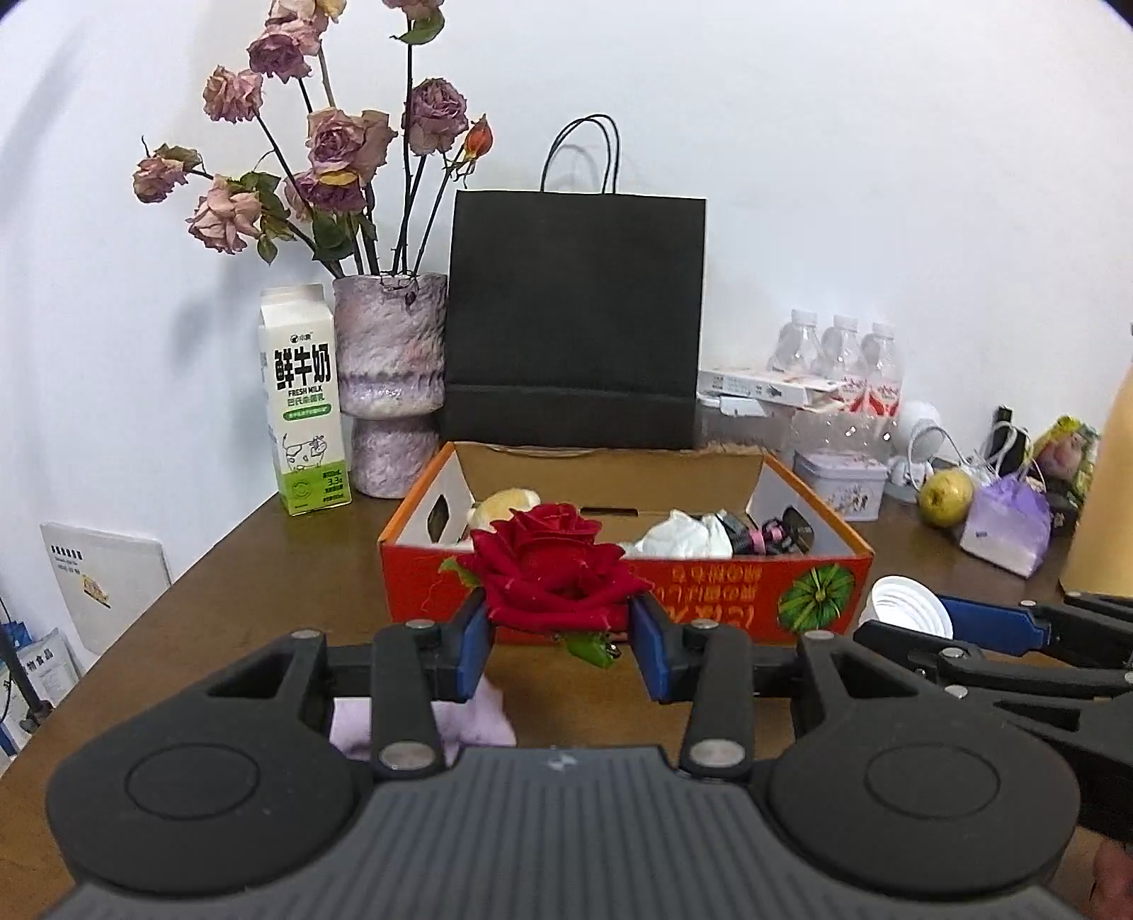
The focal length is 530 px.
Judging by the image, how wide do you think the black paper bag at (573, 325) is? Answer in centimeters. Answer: Looks like 25.2 centimeters.
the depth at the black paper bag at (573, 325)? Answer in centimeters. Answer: Roughly 50.6 centimeters from the viewpoint.
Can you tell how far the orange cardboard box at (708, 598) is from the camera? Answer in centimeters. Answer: Estimated at 32.0 centimeters.
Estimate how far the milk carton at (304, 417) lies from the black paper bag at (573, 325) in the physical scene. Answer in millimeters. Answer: I'd say 286 millimeters.
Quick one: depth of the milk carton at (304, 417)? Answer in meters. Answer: Close to 0.487 meters.
